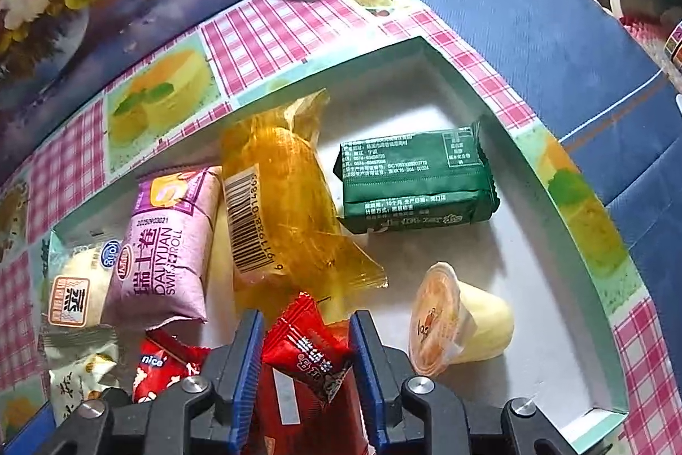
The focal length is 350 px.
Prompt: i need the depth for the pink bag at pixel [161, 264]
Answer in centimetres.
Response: 15.5 cm from the camera.

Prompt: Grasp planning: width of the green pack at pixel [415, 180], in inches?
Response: Just about 1.8 in.

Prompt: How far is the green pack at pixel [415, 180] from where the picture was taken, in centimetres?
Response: 15.2 cm.

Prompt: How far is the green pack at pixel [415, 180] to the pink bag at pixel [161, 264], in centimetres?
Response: Around 12.5 cm, point to point.

